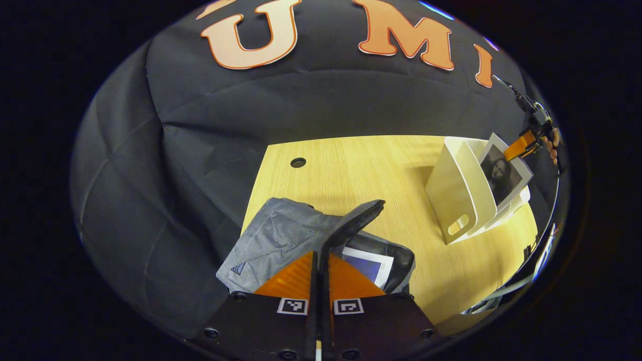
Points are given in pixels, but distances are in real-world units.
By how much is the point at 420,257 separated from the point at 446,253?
8.5 cm

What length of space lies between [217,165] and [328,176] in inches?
21.88

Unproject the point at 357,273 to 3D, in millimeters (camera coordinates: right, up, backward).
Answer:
(26, -73, -97)

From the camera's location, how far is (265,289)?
0.073 meters

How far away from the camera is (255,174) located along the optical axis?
0.778 metres

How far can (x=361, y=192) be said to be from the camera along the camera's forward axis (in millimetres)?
484

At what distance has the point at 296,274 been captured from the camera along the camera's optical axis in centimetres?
9.5

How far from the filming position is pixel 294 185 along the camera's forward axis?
53.0cm

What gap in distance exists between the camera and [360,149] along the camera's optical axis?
62.9 cm

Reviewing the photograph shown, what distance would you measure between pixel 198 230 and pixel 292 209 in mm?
630

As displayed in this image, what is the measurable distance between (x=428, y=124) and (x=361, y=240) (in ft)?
2.135

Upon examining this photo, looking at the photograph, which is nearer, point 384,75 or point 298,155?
point 384,75

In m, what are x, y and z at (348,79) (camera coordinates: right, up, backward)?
(0.093, 0.378, -0.452)

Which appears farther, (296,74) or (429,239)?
(296,74)

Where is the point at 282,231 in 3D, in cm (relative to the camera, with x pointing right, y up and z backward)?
(-8.9, -13.6, -36.5)

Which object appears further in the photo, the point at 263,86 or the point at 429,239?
the point at 263,86

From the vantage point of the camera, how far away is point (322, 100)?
52.0cm

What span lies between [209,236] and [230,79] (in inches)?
33.73

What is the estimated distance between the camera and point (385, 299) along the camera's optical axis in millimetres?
59

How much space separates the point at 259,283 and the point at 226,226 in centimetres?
71.5

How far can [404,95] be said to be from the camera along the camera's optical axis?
49.0cm

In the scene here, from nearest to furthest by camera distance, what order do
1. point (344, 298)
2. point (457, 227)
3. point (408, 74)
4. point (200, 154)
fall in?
1. point (344, 298)
2. point (457, 227)
3. point (408, 74)
4. point (200, 154)

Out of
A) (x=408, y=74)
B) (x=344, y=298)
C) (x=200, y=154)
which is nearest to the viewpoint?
(x=344, y=298)
